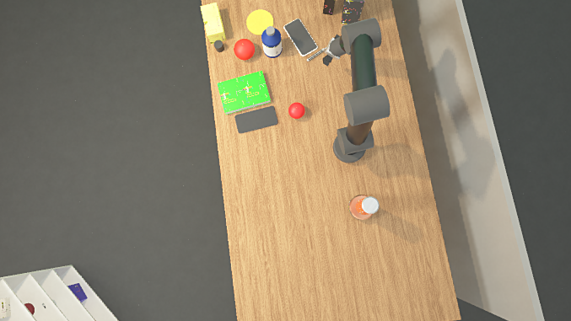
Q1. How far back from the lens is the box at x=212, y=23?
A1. 1.44 metres

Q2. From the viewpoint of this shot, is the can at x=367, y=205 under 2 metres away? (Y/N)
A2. Y

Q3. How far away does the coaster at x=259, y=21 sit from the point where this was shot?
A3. 1.51 metres

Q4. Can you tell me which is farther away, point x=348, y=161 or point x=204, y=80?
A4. point x=204, y=80

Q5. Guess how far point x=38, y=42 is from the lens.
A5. 2.33 metres

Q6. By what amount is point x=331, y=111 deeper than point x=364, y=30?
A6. 0.32 metres

